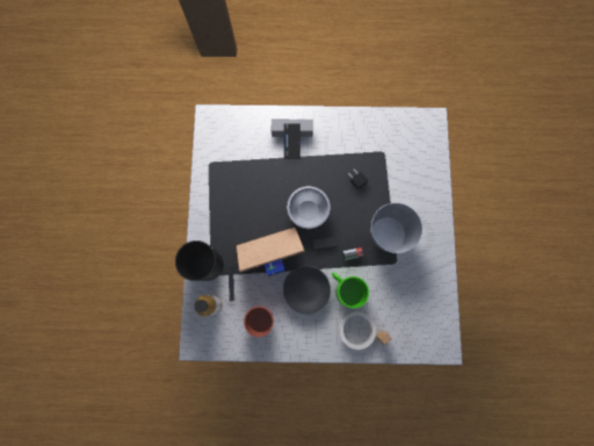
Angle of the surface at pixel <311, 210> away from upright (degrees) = 88°
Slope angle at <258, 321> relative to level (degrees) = 0°
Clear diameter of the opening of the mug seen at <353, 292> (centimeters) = 7.3 cm
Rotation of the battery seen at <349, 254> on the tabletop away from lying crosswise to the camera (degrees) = 11°
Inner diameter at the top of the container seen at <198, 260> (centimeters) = 9.2 cm
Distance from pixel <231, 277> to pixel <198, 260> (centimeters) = 10.3 cm
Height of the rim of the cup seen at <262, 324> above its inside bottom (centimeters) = 5.5 cm
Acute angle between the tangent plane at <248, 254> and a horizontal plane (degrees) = 49°
